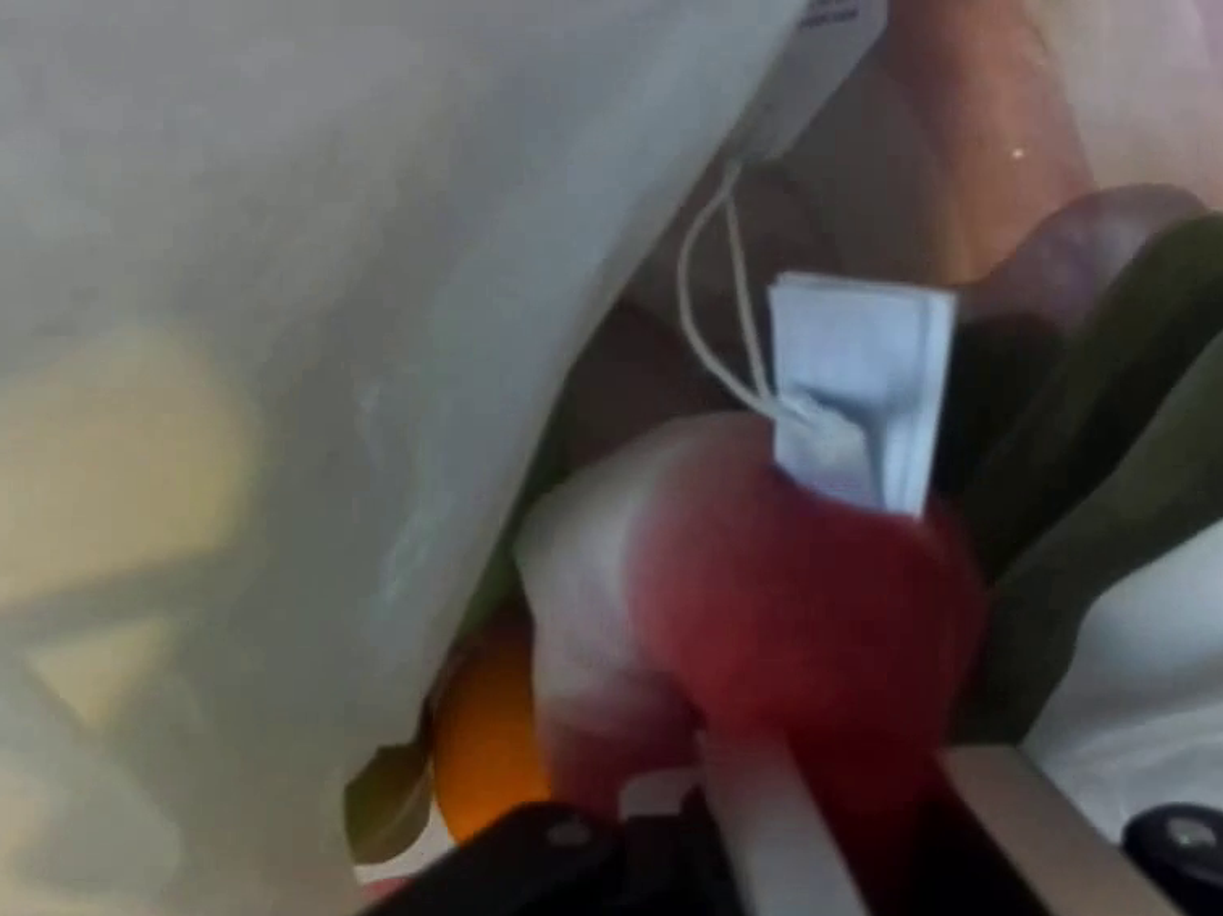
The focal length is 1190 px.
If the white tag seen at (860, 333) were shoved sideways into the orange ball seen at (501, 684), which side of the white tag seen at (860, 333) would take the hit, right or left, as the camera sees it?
left

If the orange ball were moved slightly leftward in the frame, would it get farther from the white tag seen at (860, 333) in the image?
yes

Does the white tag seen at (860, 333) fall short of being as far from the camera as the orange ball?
yes

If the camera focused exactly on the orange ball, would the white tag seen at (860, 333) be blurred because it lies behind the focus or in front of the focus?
in front of the focus

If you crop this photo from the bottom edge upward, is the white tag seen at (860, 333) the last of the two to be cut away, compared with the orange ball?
yes

